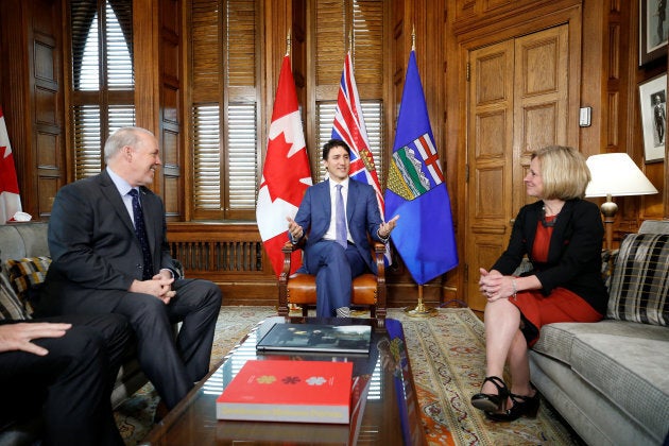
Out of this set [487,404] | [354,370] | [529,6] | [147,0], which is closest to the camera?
[354,370]

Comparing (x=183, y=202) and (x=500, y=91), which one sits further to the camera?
(x=183, y=202)

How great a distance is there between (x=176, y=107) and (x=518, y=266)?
11.5 ft

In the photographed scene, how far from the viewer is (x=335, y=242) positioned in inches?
110

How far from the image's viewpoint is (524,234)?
86.8 inches

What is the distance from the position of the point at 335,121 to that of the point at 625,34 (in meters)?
2.16

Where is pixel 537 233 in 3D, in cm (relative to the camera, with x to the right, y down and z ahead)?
(94, 5, 214)

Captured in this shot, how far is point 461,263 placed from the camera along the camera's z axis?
398 centimetres

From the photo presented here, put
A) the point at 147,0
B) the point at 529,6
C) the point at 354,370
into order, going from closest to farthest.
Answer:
the point at 354,370 < the point at 529,6 < the point at 147,0

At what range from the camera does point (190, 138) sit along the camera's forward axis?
4.47m

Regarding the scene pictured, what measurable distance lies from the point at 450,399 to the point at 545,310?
23.1 inches

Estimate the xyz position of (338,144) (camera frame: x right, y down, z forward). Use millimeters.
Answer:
(25, -527, 3113)

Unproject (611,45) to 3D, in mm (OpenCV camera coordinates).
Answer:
(1878, -1208, 3129)

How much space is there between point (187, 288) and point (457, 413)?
51.8 inches

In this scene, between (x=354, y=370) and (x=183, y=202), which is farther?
(x=183, y=202)

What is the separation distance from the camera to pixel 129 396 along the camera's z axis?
1.91 metres

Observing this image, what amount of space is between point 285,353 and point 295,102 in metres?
2.85

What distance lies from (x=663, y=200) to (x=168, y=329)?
281 cm

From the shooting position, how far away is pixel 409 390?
122cm

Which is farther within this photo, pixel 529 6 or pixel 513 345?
pixel 529 6

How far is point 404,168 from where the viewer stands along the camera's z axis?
3770 mm

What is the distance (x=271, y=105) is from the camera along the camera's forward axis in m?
4.16

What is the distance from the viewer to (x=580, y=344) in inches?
63.0
